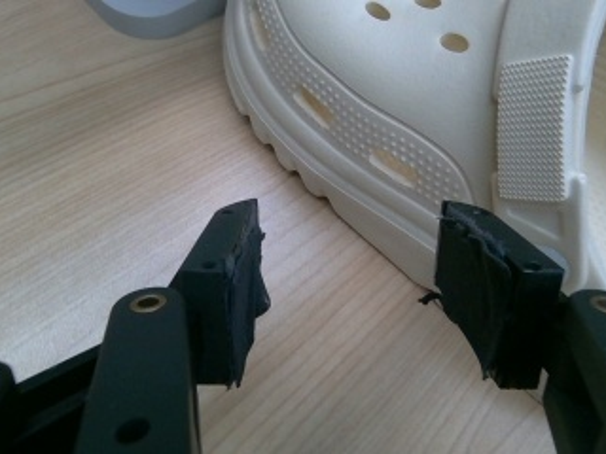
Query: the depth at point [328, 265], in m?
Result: 0.164 m.
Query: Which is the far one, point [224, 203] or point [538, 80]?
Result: Point [224, 203].
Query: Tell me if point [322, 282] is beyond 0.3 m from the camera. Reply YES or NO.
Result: NO.
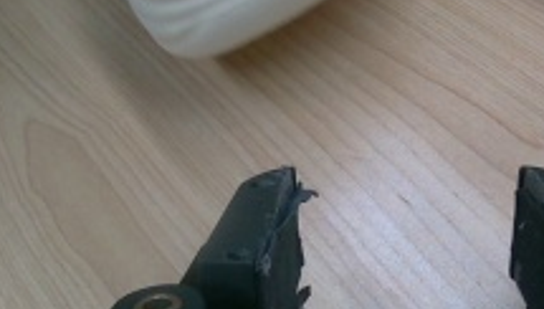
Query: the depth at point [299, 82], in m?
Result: 0.217 m.
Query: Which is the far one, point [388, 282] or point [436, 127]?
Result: Point [436, 127].
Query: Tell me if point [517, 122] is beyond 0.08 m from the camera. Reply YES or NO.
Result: YES.
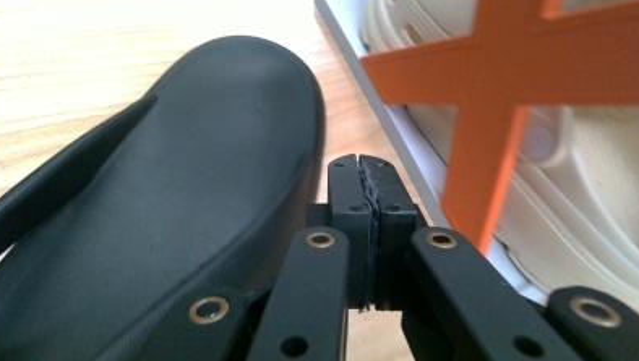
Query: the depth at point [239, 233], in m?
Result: 0.142 m.
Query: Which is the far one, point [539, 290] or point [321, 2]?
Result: Point [321, 2].
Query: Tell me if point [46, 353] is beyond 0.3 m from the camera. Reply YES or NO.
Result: NO.
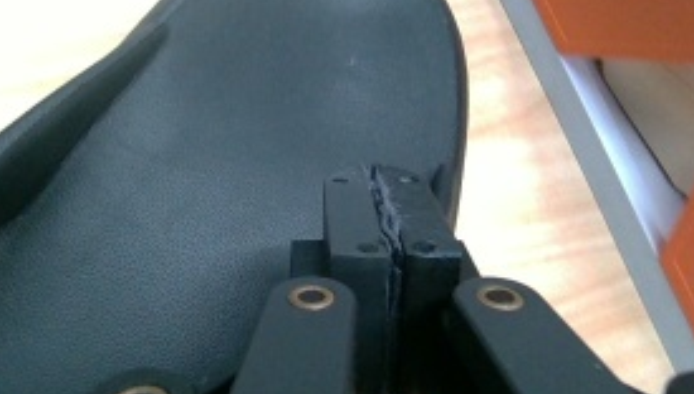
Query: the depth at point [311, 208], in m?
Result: 0.143 m.
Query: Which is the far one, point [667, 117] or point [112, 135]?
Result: Point [667, 117].
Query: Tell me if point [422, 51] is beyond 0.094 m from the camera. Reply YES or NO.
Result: YES.
